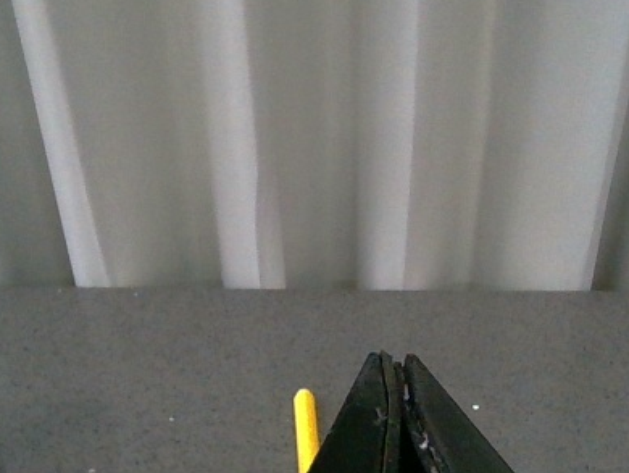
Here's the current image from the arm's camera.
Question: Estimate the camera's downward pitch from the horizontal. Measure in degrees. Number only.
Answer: 29

